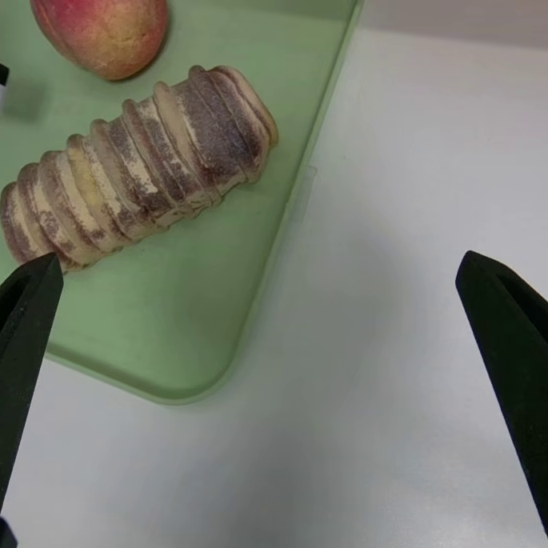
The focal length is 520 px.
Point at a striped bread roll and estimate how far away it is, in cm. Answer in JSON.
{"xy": [157, 162], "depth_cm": 24.8}
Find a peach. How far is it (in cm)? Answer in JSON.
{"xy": [107, 33], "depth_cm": 26.4}
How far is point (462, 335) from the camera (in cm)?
23.6
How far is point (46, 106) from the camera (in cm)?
32.5
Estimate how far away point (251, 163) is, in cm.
25.6
